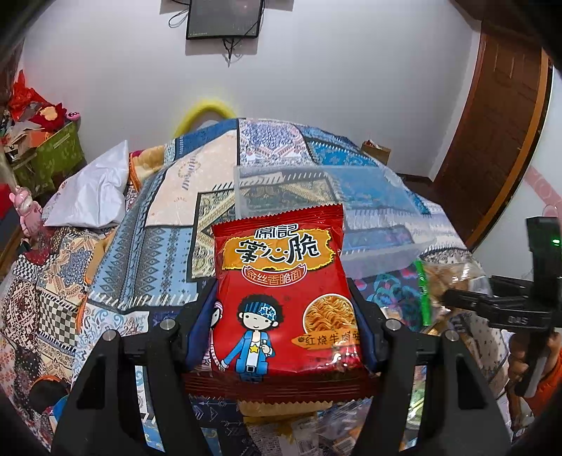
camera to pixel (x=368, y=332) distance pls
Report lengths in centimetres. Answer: 7.2
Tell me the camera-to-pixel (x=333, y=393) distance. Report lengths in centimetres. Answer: 7.1
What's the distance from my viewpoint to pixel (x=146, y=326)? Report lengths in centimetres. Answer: 20.0
